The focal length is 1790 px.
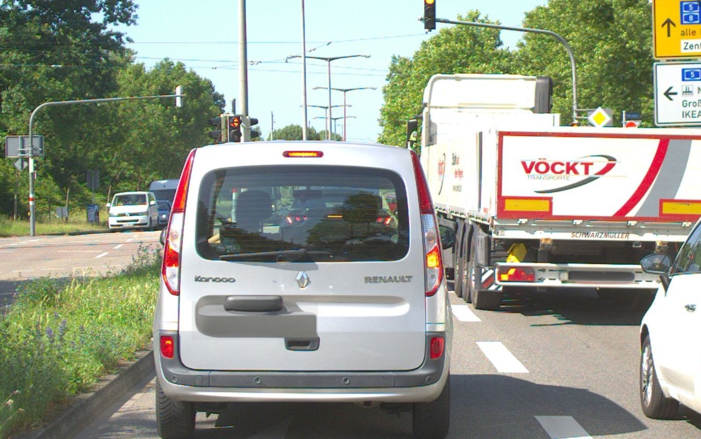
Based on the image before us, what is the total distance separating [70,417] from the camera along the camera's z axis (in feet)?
35.5

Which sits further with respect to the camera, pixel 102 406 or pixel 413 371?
pixel 102 406

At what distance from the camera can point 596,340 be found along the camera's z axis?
716 inches

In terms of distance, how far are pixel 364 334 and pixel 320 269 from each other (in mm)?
433

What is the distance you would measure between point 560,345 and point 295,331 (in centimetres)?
785

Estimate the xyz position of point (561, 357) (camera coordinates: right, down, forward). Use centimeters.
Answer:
(192, 124, 1626)

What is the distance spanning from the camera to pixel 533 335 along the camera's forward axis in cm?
1882

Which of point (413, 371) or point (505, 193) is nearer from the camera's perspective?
point (413, 371)

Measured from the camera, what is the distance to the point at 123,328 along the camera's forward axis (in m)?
15.4

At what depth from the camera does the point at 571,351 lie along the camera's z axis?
16.9 meters

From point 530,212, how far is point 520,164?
55 centimetres

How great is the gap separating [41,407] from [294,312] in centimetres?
157

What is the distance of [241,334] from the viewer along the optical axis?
1000 centimetres

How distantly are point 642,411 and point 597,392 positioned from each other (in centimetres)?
98

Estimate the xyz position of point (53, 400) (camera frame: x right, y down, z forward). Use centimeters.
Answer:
(-172, 104, 1037)

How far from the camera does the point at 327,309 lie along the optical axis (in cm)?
998

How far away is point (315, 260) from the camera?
9.92 meters

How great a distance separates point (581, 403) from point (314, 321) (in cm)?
326

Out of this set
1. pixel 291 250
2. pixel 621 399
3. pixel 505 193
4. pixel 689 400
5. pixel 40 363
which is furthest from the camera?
pixel 505 193

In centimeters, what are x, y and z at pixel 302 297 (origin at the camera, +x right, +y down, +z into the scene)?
(-27, 43, 996)

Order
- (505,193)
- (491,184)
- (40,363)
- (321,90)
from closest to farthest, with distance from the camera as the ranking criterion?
(40,363), (505,193), (491,184), (321,90)

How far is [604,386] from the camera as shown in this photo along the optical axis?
1392 cm

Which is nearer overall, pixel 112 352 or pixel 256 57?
pixel 112 352
